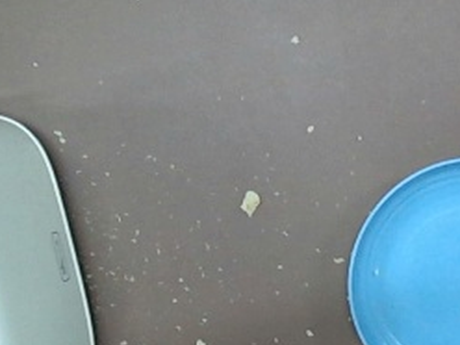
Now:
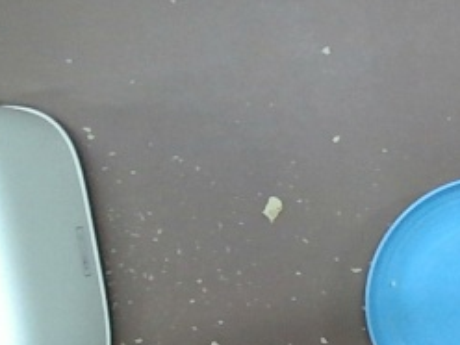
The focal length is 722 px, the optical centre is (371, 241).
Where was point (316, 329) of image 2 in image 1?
[301, 322]
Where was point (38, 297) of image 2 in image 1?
[11, 305]
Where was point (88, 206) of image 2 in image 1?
[63, 211]
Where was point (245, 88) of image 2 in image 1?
[215, 82]
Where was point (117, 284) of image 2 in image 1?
[98, 288]
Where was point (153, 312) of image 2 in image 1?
[136, 314]
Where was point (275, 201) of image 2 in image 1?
[252, 195]
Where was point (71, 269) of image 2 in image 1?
[47, 275]
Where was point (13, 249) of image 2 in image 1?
out of view
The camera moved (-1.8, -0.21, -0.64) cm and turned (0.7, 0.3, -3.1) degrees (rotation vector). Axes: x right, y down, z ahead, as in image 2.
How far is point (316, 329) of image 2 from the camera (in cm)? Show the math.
Same point in image 1: (301, 322)
Lens distortion: small
Corrected for the turn = (301, 322) rotated by (-0.7, -0.3, 3.1) degrees = (293, 327)
Disparity in x = 293 - 316 = -23 px
Pixels from centre = 293 - 371 = -78 px
Depth = (focal length · move right - pixels from centre · move ahead) / disparity = (722 · (-1.8) - (-78) · (-0.64)) / (-23) = (-1299.6 - 49.92) / (-23) = -1349.52 / (-23) = 58.7 cm
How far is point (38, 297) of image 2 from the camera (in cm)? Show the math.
Same point in image 1: (11, 305)
Lens distortion: small
Corrected for the turn = (11, 305) rotated by (-0.7, -0.3, 3.1) degrees = (3, 294)
Disparity in x = 3 - 38 = -35 px
Pixels from centre = 3 - 371 = -368 px
Depth = (focal length · move right - pixels from centre · move ahead) / disparity = (722 · (-1.8) - (-368) · (-0.64)) / (-35) = (-1299.6 - 235.52) / (-35) = -1535.12 / (-35) = 43.9 cm
